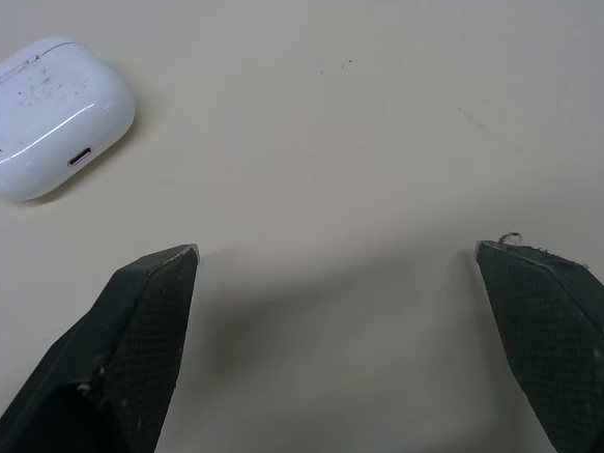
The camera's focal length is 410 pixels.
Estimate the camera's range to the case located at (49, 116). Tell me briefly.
The camera sees the case located at (49, 116) at a depth of 11.2 centimeters.
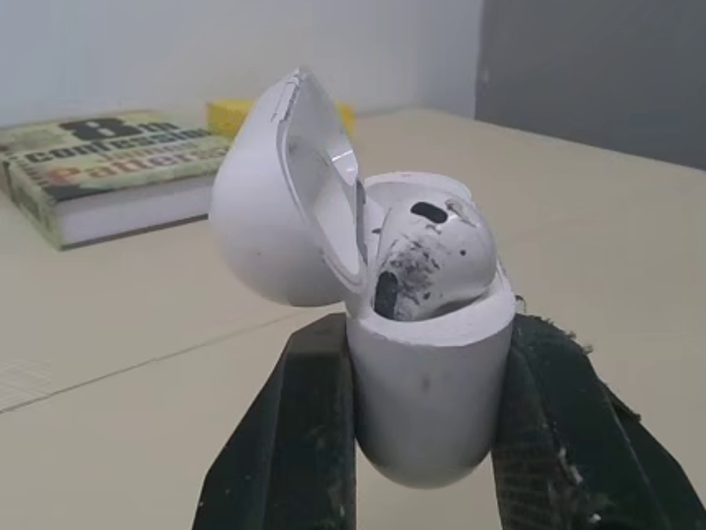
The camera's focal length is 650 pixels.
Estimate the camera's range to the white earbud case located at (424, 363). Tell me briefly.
The camera sees the white earbud case located at (424, 363) at a depth of 7.1 centimeters.
